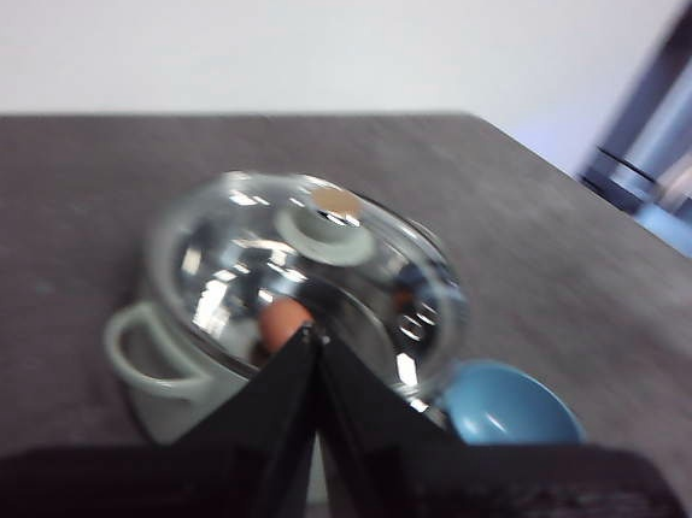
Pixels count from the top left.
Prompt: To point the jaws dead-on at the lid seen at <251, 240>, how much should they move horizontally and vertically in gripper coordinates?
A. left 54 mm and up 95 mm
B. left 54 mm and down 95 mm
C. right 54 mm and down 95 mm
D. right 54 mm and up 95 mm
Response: B

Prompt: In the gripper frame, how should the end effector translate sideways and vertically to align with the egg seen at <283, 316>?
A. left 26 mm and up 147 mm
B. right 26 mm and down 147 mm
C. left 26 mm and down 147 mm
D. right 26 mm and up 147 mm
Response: C

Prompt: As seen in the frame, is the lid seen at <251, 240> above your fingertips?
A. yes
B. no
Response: A

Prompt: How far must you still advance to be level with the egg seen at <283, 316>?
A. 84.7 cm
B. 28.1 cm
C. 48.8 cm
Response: B

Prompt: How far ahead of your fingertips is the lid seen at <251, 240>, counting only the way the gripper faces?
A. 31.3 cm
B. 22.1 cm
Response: A

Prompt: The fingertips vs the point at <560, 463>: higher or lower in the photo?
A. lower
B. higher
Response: B

